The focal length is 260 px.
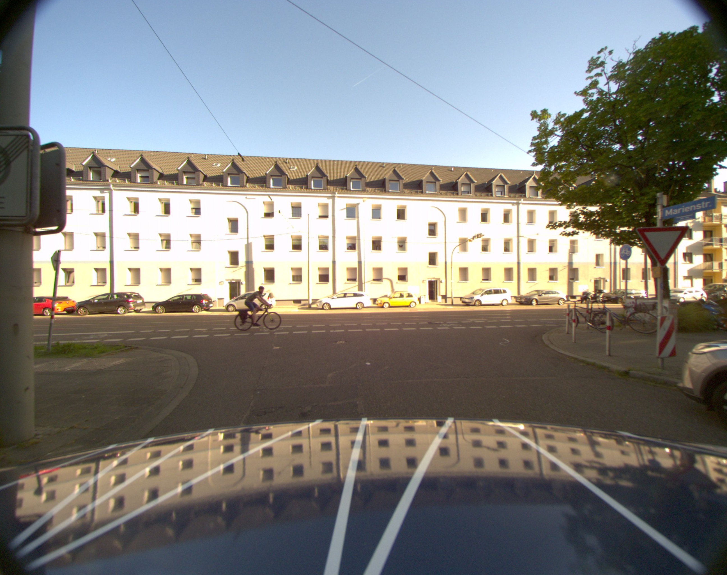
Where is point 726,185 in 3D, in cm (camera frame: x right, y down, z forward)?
(5075, -1466, 3579)

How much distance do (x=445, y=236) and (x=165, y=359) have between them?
24.6m

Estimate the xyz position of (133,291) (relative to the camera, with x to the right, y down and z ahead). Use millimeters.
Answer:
(-20312, 87, 22416)

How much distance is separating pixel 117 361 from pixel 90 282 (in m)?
23.6

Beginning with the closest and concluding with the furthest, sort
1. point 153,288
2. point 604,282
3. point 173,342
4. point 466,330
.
point 173,342 < point 466,330 < point 153,288 < point 604,282

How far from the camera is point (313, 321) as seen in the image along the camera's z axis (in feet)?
43.8

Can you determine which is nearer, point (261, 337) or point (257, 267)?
point (261, 337)

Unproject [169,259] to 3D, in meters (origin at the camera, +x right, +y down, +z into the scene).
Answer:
(-17.40, -2.73, 22.74)

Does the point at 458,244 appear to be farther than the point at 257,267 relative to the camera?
Yes

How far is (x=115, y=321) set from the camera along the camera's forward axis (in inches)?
566

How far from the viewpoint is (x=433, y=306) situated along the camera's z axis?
23.5 m

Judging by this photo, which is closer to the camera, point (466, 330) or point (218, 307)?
point (466, 330)

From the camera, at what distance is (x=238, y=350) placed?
7.30m

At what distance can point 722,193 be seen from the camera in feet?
116

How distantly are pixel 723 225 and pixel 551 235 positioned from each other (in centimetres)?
2304

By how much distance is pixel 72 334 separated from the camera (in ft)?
34.0

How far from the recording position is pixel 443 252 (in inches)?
1020

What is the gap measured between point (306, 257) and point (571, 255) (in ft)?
92.4

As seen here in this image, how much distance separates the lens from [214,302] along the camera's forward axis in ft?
76.4

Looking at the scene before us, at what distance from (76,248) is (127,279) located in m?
4.81

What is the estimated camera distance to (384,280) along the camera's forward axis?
25098mm

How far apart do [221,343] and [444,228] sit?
2311cm

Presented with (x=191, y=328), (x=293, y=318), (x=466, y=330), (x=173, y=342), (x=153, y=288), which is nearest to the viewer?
(x=173, y=342)
